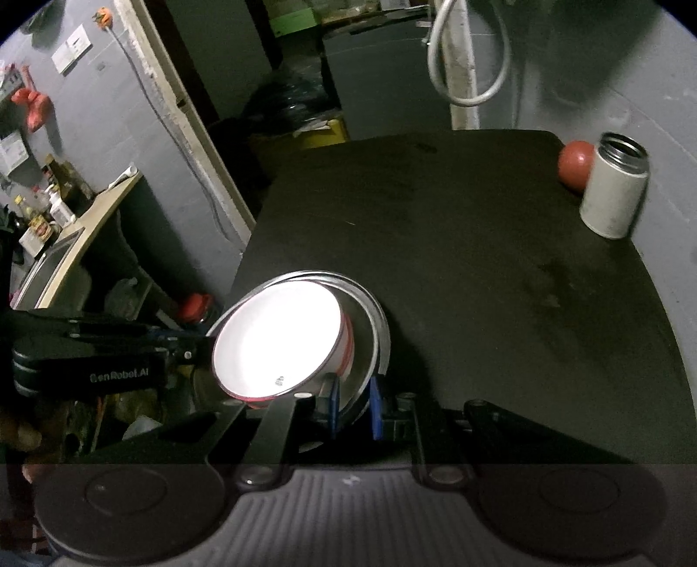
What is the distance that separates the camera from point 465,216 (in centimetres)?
35.3

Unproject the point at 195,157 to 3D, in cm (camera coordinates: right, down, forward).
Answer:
(-47.1, -42.5, 80.4)

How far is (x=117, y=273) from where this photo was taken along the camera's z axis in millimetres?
984

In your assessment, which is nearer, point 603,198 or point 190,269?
point 603,198

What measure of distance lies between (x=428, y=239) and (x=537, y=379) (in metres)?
0.189

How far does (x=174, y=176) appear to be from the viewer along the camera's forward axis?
2.783ft

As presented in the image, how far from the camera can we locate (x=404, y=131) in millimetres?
1078

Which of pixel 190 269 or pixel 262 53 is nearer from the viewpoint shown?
pixel 190 269

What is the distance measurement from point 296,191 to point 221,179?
0.584 metres

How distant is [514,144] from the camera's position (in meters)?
0.427

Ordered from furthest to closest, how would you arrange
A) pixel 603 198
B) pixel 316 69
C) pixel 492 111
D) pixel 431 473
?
pixel 316 69, pixel 492 111, pixel 603 198, pixel 431 473

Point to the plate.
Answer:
(370, 345)

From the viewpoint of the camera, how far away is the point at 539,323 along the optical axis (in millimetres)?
255

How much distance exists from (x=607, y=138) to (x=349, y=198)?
337 millimetres

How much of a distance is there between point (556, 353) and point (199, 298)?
1252 millimetres

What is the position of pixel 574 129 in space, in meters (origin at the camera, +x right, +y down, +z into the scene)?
(0.343, -0.267, 0.363)

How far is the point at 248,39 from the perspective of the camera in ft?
4.406

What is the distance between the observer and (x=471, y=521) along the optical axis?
0.134 feet
